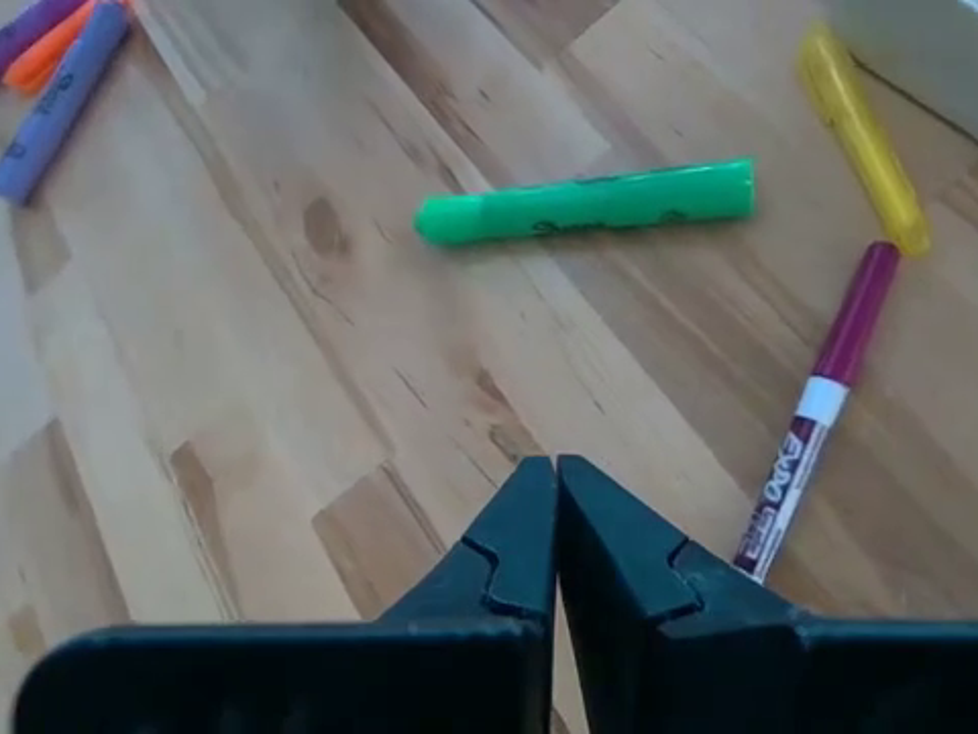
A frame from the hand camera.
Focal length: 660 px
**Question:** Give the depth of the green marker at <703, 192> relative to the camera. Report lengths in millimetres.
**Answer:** Measured from the camera, the green marker at <703, 192> is 219mm away.

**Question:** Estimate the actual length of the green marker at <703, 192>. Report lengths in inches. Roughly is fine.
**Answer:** The span of the green marker at <703, 192> along its longest direction is 5in.

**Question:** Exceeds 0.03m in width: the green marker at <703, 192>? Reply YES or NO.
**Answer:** NO

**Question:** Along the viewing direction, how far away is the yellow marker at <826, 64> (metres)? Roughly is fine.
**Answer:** The yellow marker at <826, 64> sits 0.22m from the camera.

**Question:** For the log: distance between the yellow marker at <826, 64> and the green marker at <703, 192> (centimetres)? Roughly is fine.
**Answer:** In the real scene, the yellow marker at <826, 64> and the green marker at <703, 192> are separated by 6cm, point to point.

